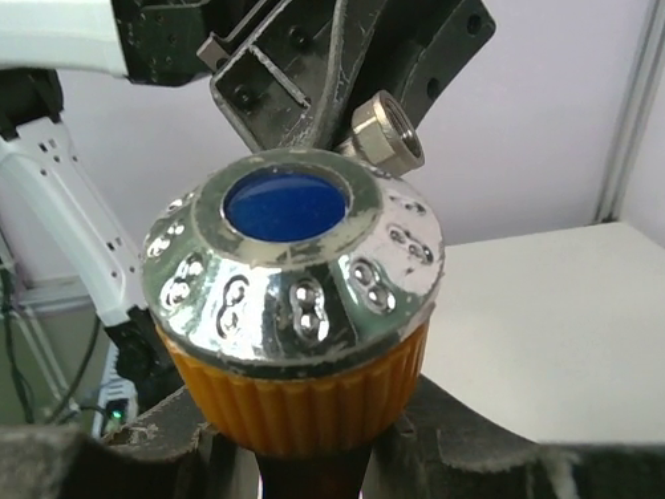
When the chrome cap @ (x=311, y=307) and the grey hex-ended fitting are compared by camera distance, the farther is the grey hex-ended fitting.
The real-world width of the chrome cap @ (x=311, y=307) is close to 3.8cm.
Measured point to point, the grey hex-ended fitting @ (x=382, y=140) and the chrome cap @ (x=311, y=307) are 10.4cm apart.
